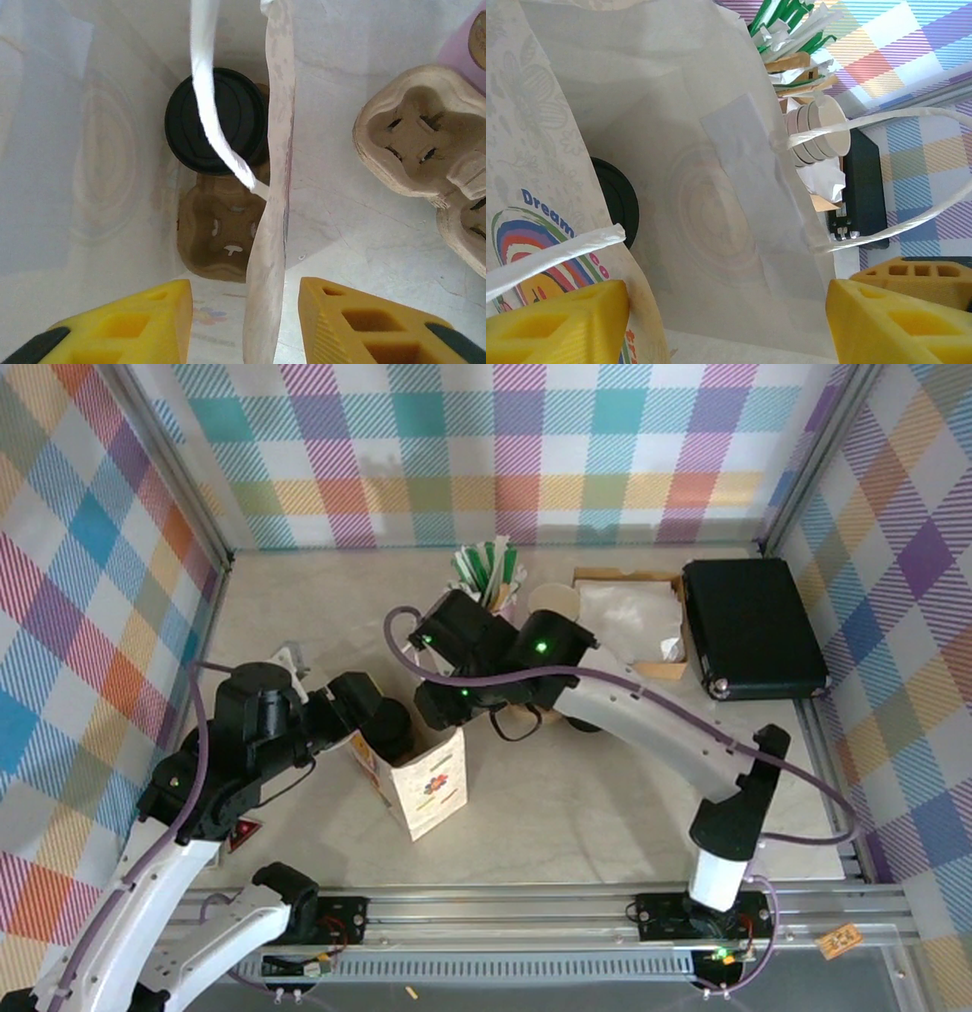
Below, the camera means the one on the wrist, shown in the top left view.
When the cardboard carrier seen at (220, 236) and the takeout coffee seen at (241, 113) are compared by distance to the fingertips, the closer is the takeout coffee.
